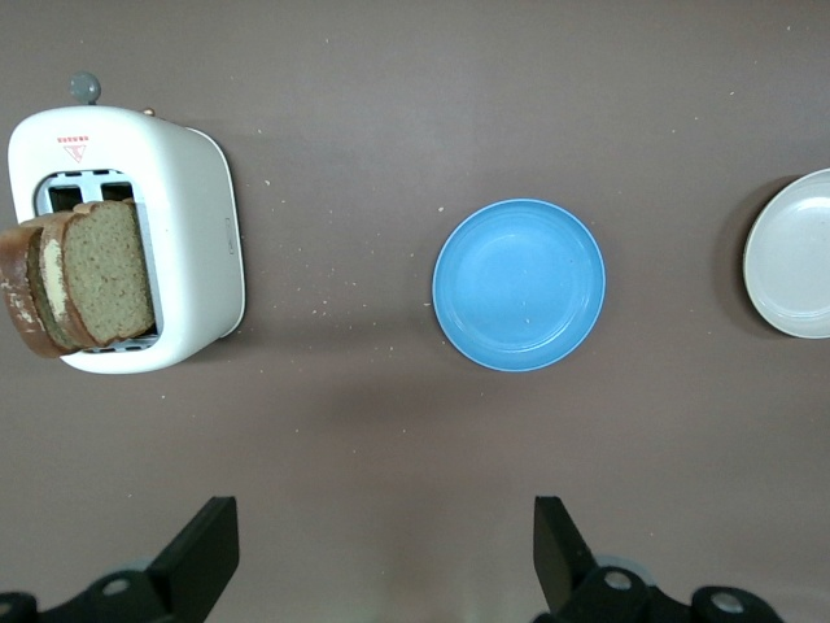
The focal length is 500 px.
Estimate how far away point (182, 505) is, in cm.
63.8
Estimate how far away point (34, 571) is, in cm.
64.8
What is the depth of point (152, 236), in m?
0.412
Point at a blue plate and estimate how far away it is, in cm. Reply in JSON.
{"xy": [520, 271], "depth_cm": 58.6}
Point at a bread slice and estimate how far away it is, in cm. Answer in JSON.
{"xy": [94, 266], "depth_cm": 37.2}
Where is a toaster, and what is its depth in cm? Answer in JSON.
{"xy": [73, 155], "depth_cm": 39.5}
